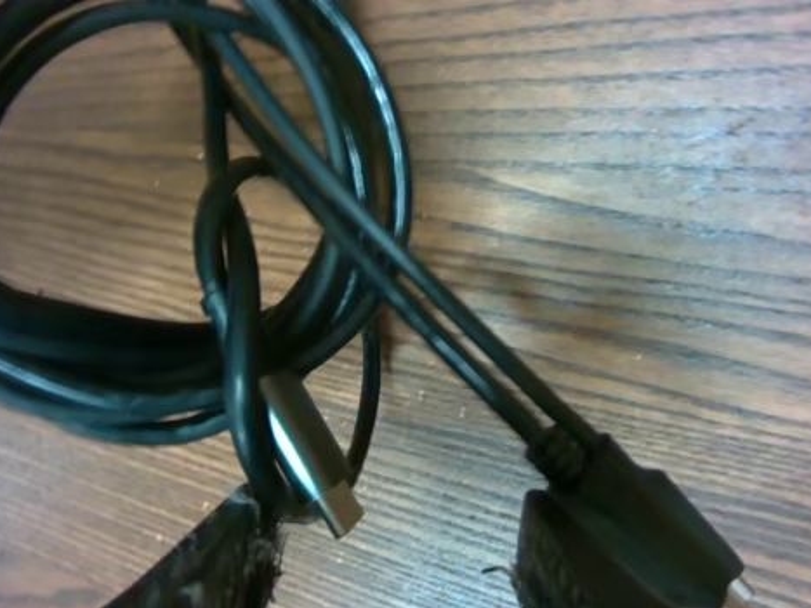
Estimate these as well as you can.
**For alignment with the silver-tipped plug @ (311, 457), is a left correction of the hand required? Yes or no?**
yes

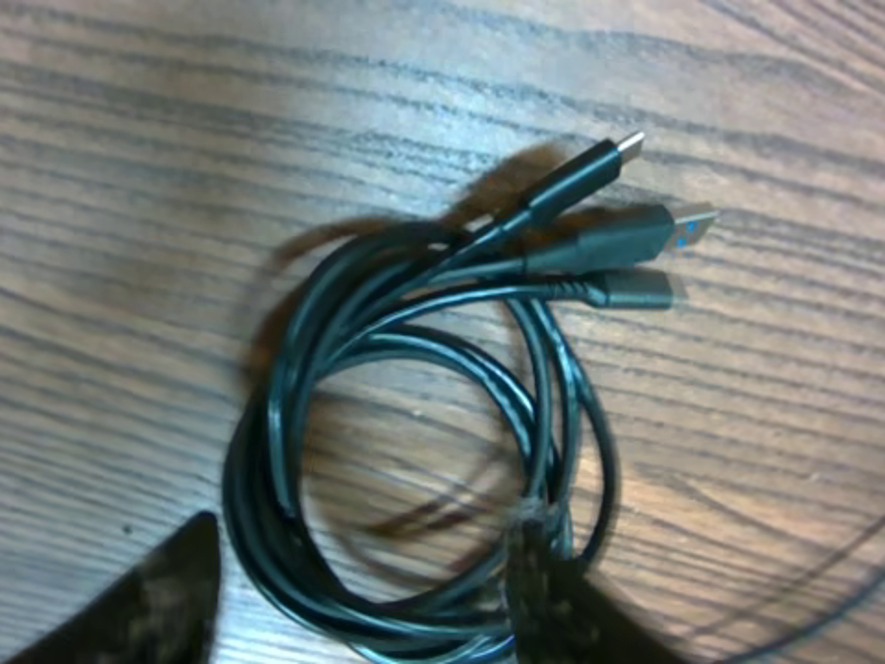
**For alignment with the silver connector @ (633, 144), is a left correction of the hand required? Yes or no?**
no

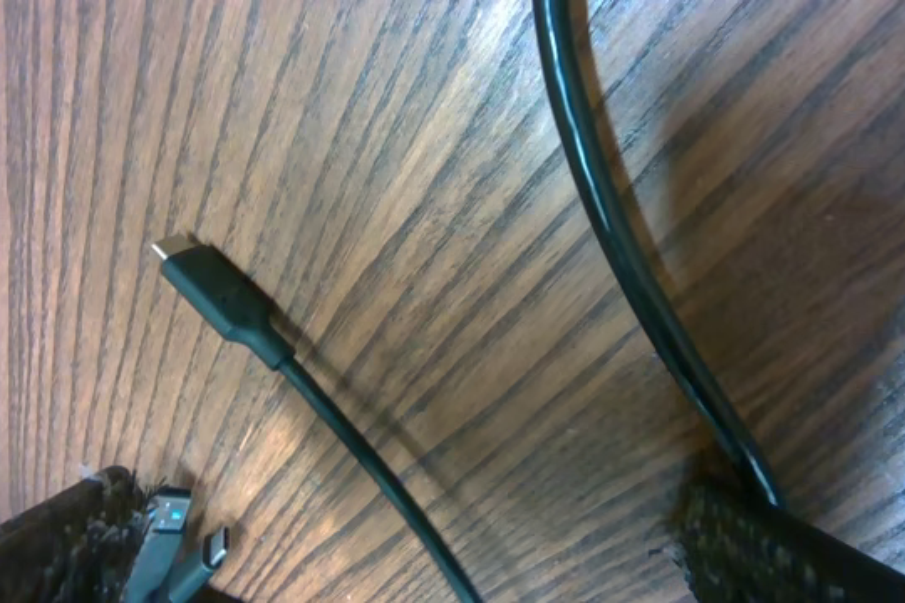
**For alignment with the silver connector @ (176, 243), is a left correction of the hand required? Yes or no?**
yes

